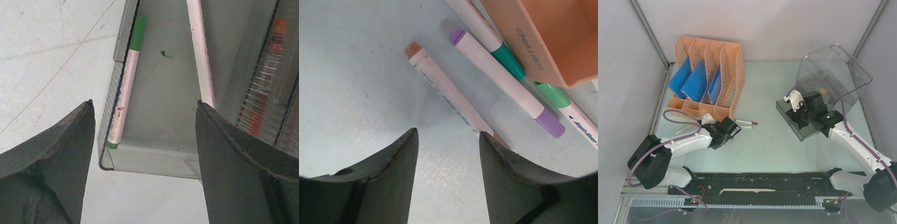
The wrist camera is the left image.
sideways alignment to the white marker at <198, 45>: right: 4.8 centimetres
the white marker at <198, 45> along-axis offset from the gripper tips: 11.2 centimetres
